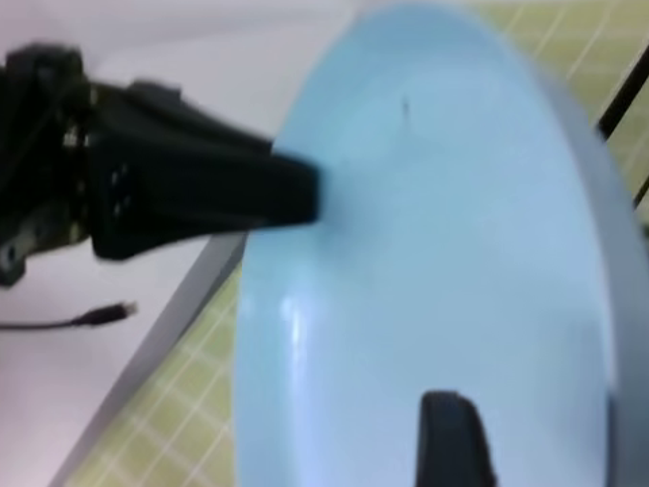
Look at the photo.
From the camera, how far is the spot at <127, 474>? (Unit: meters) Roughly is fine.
Roughly 0.76 meters from the viewpoint.
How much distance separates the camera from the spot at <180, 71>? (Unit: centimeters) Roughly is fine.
About 128 centimeters.
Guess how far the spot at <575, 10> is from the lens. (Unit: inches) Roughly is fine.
33 inches from the camera.
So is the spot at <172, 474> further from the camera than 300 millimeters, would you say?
yep
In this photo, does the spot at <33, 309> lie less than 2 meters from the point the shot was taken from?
yep
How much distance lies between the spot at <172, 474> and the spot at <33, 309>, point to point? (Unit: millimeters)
roughly 409 millimeters
